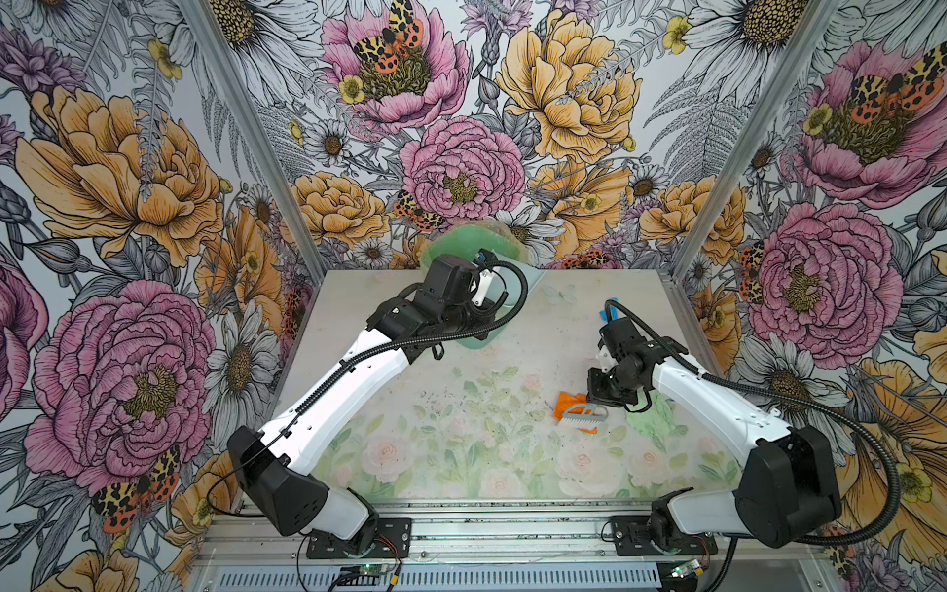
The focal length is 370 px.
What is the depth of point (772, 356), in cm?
88.3
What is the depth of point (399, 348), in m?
0.476
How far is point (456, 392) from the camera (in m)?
0.961
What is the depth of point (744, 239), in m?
0.977
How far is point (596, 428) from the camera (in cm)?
90.2
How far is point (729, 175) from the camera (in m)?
0.988
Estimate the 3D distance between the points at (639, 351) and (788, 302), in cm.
48.0
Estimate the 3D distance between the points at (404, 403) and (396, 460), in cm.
13.8
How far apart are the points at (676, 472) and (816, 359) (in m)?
0.372
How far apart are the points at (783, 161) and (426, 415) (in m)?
1.013
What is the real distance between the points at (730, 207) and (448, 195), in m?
0.773
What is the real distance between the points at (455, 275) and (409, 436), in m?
0.514
